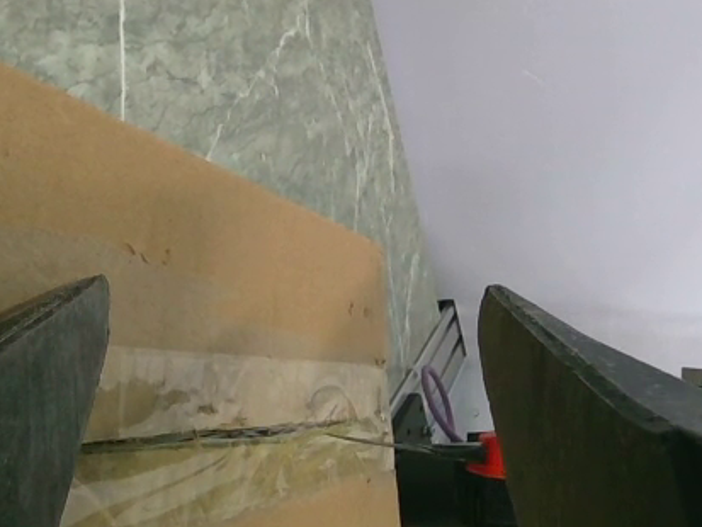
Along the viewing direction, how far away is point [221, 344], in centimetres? Approximately 19.7 centimetres.
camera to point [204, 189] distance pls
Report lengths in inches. Approximately 7.7 inches.
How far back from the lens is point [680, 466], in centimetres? Approximately 6.8 centimetres.
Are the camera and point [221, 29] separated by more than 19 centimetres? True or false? True.
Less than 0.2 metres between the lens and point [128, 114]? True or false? False.
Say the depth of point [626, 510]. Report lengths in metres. Approximately 0.080 metres.
